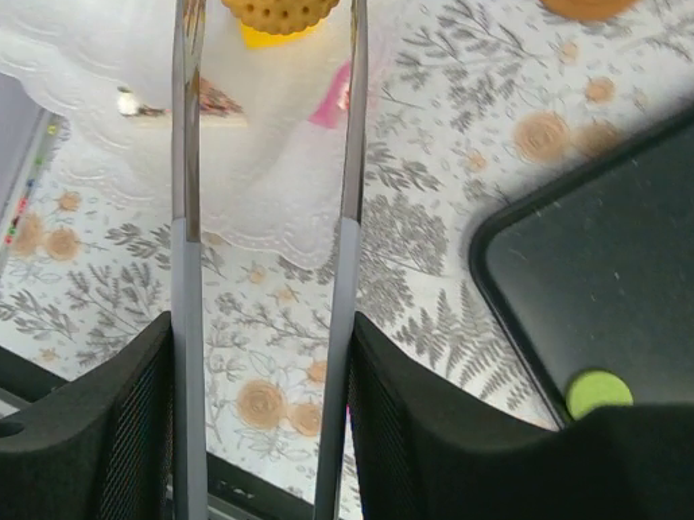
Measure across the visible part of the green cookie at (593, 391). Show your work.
Physical size ≈ 4.4 cm
Endpoints: (564, 400), (624, 383)
Apparent size = √((624 − 564)² + (400 − 383)²) = 62 px
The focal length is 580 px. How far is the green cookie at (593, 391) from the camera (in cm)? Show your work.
Depth = focal length × physical size ÷ apparent size = 580 × 4.4 ÷ 62 = 41.2 cm
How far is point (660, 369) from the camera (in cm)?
42.1
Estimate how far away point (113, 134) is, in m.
0.34
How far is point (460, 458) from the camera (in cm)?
5.8
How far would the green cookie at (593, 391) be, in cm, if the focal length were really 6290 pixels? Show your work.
Depth = focal length × physical size ÷ apparent size = 6290 × 4.4 ÷ 62 = 446.4 cm
